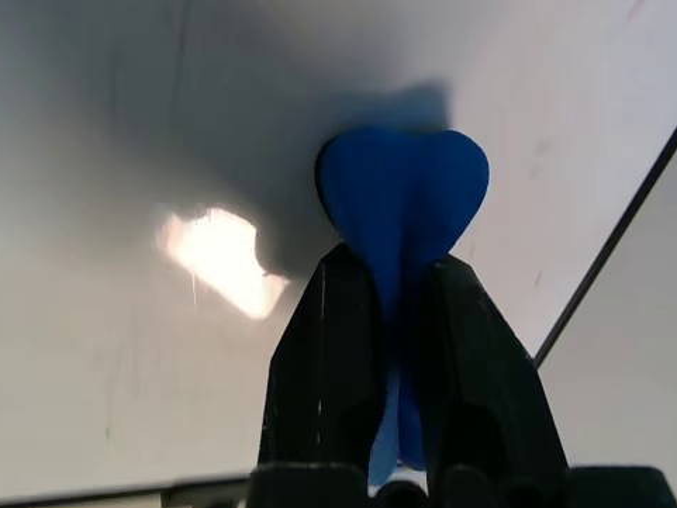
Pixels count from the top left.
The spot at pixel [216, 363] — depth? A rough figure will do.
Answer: around 13cm
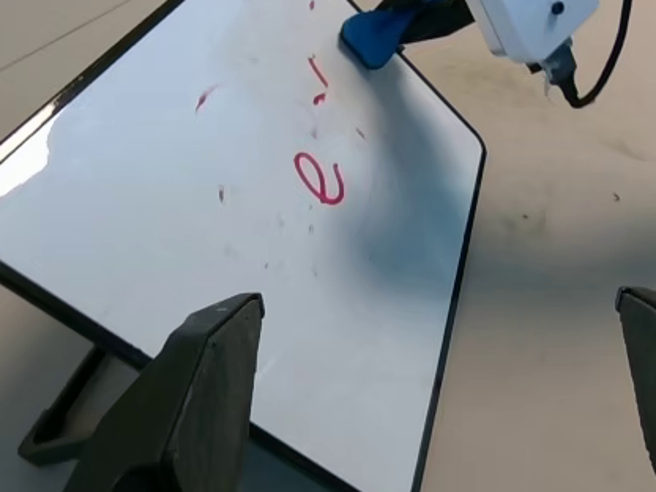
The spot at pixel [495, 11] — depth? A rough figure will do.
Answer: around 30cm
